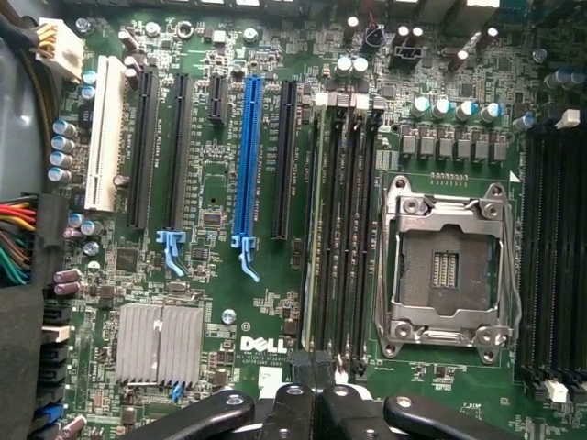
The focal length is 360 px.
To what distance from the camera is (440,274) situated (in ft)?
0.68

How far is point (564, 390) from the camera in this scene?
187mm

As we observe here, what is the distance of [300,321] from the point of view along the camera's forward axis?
20.5 centimetres

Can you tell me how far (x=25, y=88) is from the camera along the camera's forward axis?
0.645ft

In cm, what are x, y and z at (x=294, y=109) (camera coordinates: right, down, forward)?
(0.1, -6.5, 20.5)

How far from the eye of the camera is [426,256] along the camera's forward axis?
20.5 cm

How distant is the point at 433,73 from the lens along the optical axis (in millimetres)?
212

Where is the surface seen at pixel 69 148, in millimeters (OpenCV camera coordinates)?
(-130, -44, 208)

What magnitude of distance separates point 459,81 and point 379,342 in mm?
160

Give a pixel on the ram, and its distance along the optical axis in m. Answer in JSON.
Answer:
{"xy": [312, 230], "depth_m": 0.206}

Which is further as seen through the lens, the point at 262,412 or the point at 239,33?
the point at 239,33

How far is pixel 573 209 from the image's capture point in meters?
0.21

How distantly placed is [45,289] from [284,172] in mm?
145

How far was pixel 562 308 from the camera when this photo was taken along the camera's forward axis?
202 mm

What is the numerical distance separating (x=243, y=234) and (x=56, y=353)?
12.5cm

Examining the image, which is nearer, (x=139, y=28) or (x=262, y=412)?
(x=262, y=412)

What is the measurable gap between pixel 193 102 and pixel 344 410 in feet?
0.61
